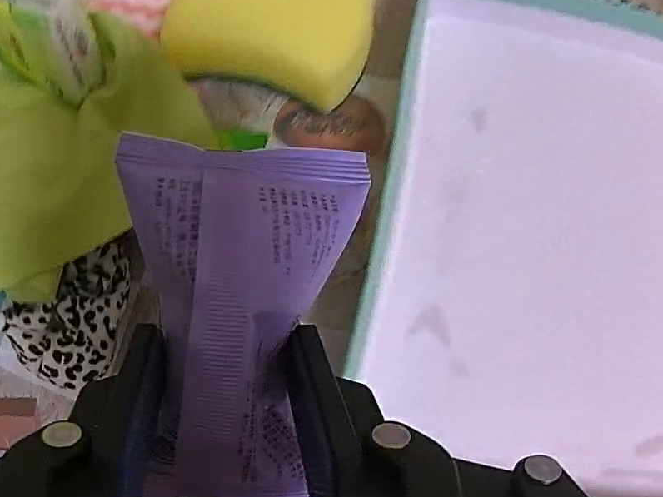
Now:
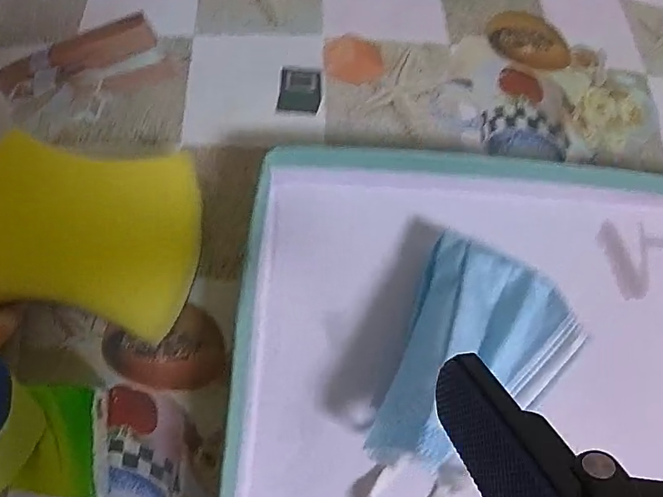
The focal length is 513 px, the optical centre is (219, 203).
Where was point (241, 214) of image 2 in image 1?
[403, 36]
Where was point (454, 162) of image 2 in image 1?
[572, 4]
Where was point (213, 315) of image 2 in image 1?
[376, 103]
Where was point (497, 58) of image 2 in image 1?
out of view
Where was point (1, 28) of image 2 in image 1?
out of view
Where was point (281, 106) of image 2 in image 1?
out of view
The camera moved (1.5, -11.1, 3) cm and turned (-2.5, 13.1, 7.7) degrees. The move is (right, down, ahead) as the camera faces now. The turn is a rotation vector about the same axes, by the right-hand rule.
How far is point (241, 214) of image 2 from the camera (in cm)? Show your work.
Same point in image 1: (403, 36)
Lens distortion: too large to triangulate
Depth ≈ 22.3 cm
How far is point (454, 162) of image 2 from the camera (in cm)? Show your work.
Same point in image 1: (572, 4)
Lens distortion: too large to triangulate
Depth ≈ 19.3 cm
